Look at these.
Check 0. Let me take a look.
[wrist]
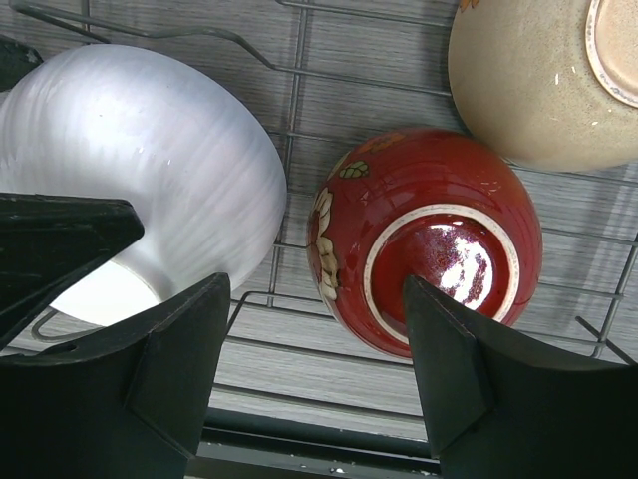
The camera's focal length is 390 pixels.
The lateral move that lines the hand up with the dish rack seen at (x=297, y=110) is 1.0 cm left.
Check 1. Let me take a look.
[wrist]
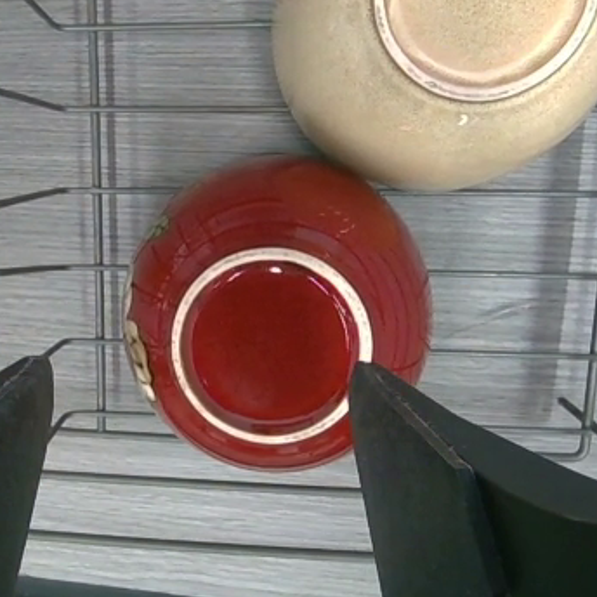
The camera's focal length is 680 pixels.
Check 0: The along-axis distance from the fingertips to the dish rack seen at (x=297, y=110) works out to 11.1 cm.
